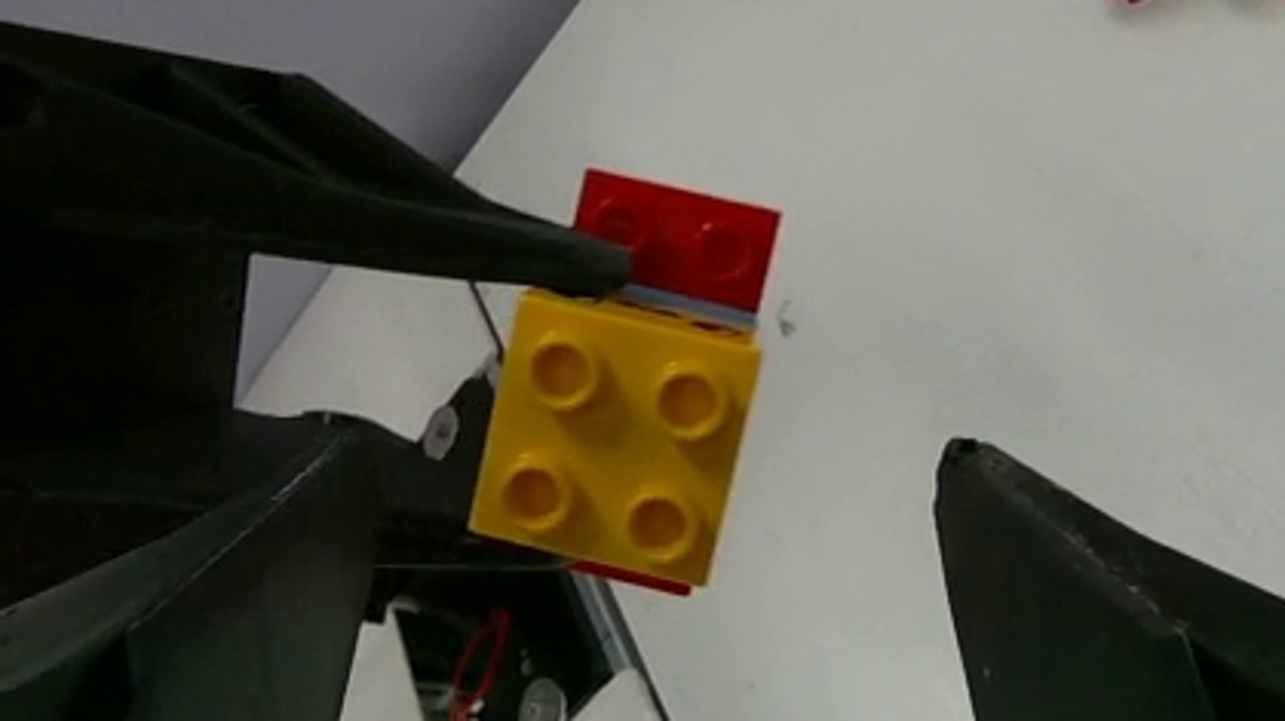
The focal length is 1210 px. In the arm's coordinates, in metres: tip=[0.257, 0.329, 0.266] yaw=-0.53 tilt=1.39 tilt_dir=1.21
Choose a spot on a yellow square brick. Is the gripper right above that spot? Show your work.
Yellow square brick: pixel (624, 400)
Going straight down, the gripper lands at: (652, 464)
Error right in the picture: about 0.000 m
Error up in the picture: about 0.007 m
Picture right, in the arm's axes = (cos(yaw), sin(yaw)) = (cos(-0.53), sin(-0.53)) = (0.863, -0.506)
Picture up, in the arm's axes = (-sin(yaw), cos(yaw)) = (0.506, 0.863)
Move = error right * picture right + error up * picture up = 0.000 * (0.863, -0.506) + 0.007 * (0.506, 0.863) = (0.004, 0.006) m
Goal = tip + move = (0.257, 0.329) + (0.004, 0.006) = (0.261, 0.335) m
Distance to move = sqrt(0.004^2 + 0.006^2) = 0.007 m
Lined up (within 0.02 m)? 0.007 < 0.02, so yes
